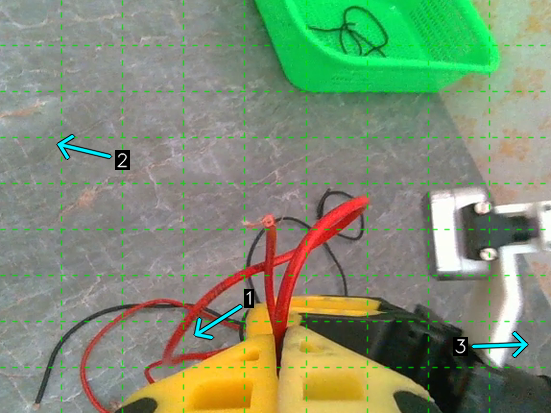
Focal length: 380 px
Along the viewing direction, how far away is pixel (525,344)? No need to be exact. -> About 0.48 m from the camera.
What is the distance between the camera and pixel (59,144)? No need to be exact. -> Approximately 0.35 m.
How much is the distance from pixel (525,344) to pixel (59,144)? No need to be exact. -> Around 0.59 m.
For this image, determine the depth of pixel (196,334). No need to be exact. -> 0.33 m.
